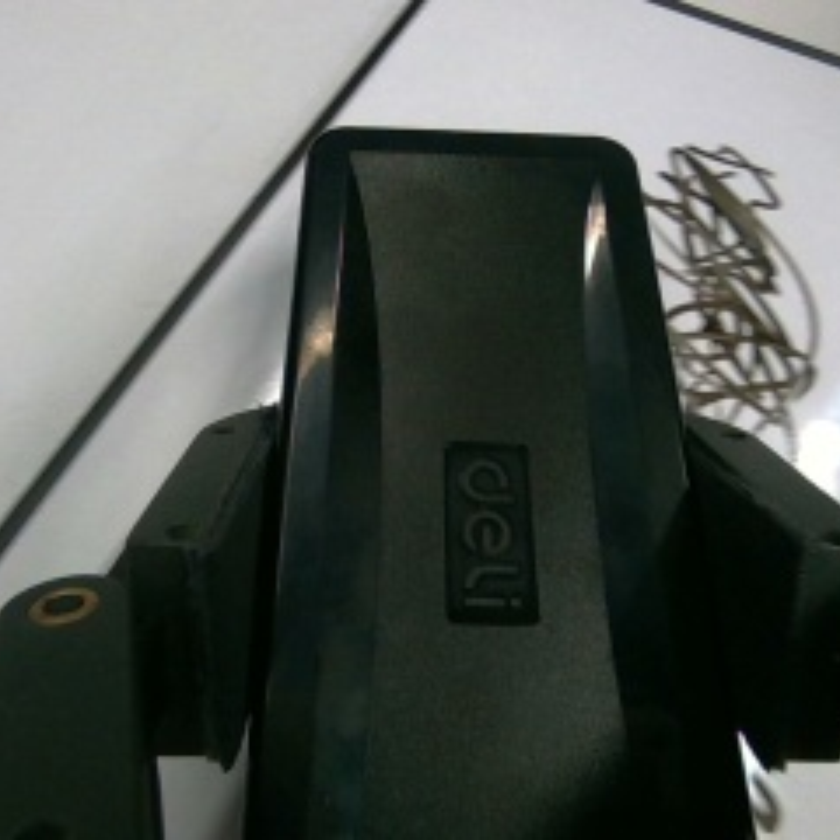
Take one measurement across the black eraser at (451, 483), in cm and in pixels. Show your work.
True size ~ 4.2 cm
Endpoints: (285, 483), (687, 483)
Size in pixels = 687 - 285 = 402 px
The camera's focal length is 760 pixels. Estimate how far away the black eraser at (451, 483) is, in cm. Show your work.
Distance = focal length * true size / size in pixels = 760 * 4.2 / 402 = 7.9 cm
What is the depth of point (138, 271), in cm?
14.2
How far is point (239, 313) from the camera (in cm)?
13.6
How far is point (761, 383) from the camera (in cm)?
13.2
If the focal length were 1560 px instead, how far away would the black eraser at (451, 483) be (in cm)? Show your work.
Distance = focal length * true size / size in pixels = 1560 * 4.2 / 402 = 16.3 cm
